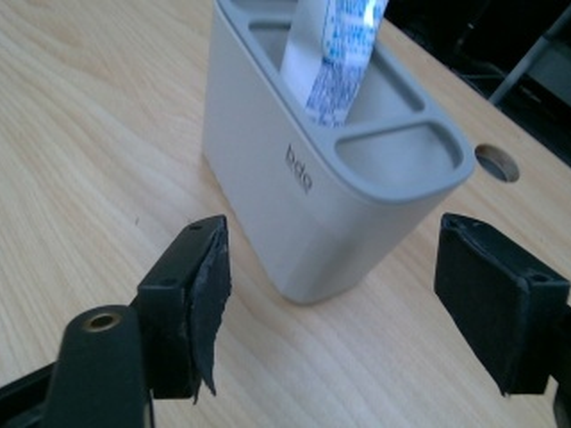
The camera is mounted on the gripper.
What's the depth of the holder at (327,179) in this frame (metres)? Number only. 0.149
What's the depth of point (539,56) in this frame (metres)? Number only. 1.442
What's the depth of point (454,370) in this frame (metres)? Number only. 0.233
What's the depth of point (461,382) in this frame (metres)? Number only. 0.229
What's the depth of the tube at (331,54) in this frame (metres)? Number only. 0.183
